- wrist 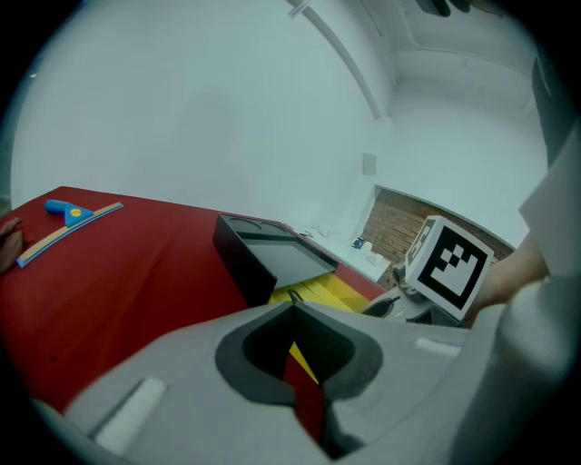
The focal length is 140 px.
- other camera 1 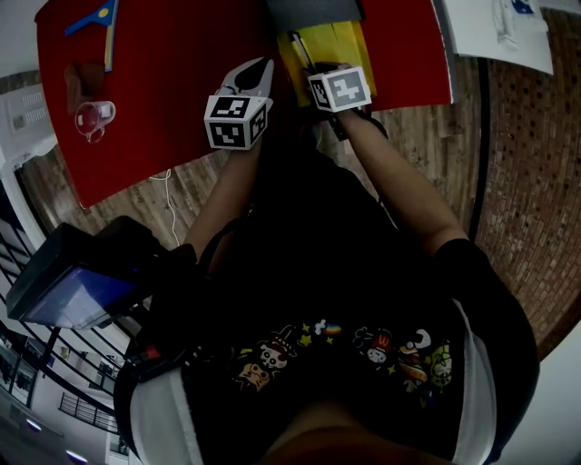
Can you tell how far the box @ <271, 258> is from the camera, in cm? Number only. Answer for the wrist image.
24.8
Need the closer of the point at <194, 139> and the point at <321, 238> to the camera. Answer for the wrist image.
point at <194, 139>
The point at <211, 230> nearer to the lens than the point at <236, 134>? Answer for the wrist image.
Yes.
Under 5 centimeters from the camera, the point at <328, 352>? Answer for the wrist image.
No.
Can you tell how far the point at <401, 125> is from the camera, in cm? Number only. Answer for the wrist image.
68.5
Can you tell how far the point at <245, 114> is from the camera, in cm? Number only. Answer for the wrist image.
37.3
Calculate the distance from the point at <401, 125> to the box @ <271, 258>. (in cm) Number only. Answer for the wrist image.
126.3
